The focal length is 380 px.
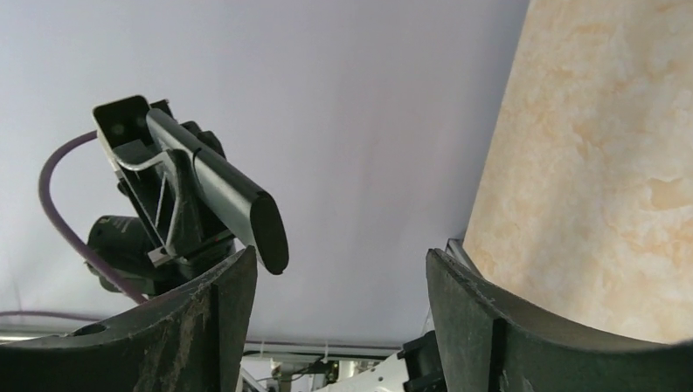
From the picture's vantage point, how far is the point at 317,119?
647 mm

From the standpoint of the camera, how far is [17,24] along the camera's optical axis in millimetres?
552

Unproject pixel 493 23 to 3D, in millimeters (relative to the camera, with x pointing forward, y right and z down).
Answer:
(605, 236, -278)

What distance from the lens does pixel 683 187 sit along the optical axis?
0.30 m

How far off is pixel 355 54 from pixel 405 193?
0.27m

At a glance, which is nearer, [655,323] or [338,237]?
[655,323]

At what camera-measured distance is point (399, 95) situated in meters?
0.64

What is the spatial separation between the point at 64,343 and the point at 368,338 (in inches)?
33.88

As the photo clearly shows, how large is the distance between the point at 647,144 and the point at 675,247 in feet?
0.31

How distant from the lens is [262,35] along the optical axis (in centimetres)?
58.9

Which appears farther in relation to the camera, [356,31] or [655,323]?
[356,31]

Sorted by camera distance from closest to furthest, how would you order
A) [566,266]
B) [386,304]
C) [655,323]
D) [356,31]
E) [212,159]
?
[212,159], [655,323], [566,266], [356,31], [386,304]

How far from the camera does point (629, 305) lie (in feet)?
1.12

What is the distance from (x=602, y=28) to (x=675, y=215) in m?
0.22

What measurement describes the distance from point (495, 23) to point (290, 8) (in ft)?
1.07

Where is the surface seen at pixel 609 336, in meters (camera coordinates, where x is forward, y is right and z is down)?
(0.067, 0.048, 0.026)

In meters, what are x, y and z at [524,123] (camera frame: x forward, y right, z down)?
(0.539, 0.256, -0.104)

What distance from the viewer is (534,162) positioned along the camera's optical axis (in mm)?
505

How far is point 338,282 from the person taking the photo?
78.5 centimetres

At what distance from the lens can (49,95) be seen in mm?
595

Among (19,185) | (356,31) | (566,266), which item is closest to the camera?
(566,266)

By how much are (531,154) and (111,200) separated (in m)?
0.70

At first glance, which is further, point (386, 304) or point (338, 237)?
point (386, 304)
